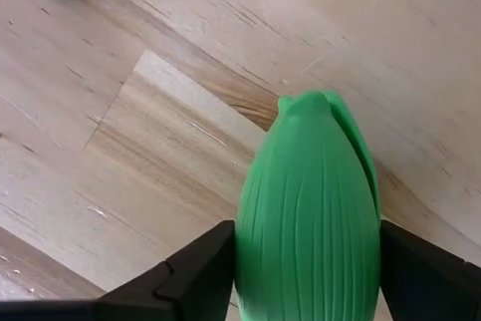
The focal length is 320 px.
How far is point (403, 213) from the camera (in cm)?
13.6
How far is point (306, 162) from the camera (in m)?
0.090
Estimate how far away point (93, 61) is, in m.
0.118
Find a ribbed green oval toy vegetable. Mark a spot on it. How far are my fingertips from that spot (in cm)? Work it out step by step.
Where the fingertips would meet: pixel (310, 237), depth ≈ 11.0 cm
Ribbed green oval toy vegetable: pixel (309, 216), depth ≈ 8.6 cm
Forward = object depth - fingertip depth = 8.6 - 11.0 = -2.4 cm
Right of the fingertips ≈ -0.3 cm
Down from the fingertips ≈ -1.0 cm
Straight-line distance = sqrt(forward^2 + right^2 + down^2) = sqrt((-2.4)^2 + (-0.3)^2 + (-1.0)^2) = 2.6 cm
